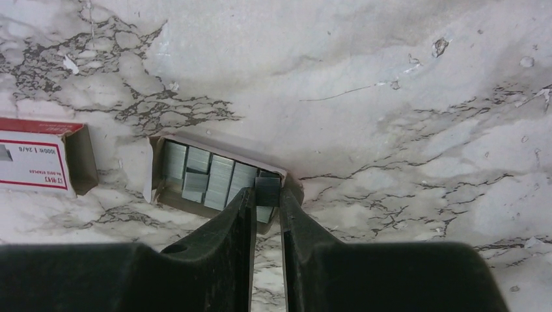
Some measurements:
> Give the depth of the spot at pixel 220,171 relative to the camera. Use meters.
0.159 m
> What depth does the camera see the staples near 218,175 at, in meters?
0.160 m
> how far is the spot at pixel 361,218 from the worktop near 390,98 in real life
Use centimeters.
7.2 cm
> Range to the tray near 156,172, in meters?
0.160 m
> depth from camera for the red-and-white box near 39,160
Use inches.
5.9 in
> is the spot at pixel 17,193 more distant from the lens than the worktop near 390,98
yep
